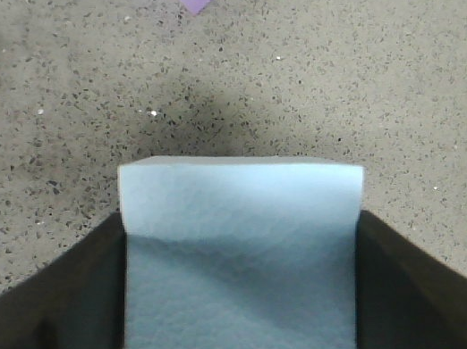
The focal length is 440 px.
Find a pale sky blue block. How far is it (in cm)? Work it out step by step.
Position in the image: (241, 241)
Endpoints: (128, 265), (353, 265)
Size in pixels = 353 - 128 = 225 px
Actual size ≈ 5.4 cm
Depth = focal length * actual size / size in pixels = 440 * 5.4 / 225 = 10.6 cm
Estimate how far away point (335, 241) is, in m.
0.107
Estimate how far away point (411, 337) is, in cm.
8.1
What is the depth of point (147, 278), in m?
0.103
